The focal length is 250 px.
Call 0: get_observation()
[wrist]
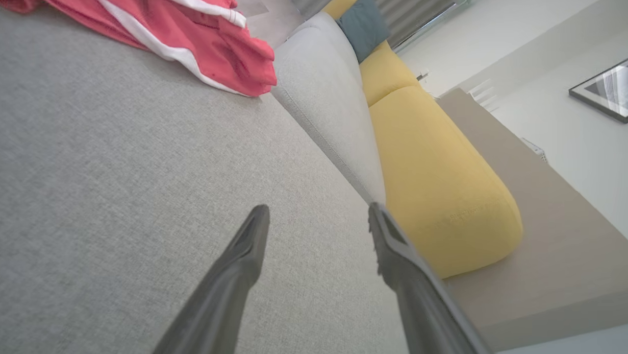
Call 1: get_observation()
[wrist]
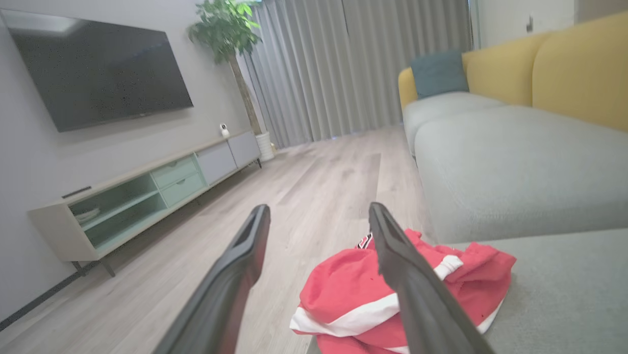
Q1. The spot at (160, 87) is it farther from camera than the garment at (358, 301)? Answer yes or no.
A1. Yes

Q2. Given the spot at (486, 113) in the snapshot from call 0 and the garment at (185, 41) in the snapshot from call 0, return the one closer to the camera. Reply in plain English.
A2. The garment at (185, 41) in the snapshot from call 0 is closer.

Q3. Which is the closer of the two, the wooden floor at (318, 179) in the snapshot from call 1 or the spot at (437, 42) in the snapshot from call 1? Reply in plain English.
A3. Pretty sure it's the wooden floor at (318, 179) in the snapshot from call 1.

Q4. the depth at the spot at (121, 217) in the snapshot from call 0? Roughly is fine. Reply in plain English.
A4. I'd say 15 cm.

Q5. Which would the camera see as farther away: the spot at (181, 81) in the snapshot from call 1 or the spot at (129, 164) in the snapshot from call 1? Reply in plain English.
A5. The spot at (181, 81) in the snapshot from call 1 is deeper.

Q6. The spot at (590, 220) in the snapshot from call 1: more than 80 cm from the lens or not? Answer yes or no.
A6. No

